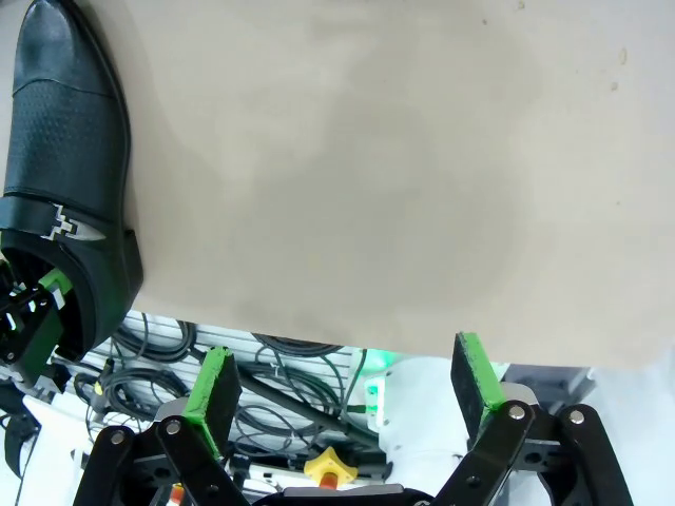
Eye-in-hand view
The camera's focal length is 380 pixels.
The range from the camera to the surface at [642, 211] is 22.8cm.
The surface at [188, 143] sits 23.9cm from the camera.
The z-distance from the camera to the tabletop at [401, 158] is 23.3cm.
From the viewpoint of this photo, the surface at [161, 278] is 31.5cm away.
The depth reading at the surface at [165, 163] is 24.9cm.
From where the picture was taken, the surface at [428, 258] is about 27.6cm away.
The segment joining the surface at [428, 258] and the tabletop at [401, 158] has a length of 8.0cm.
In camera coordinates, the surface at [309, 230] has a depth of 27.1cm.
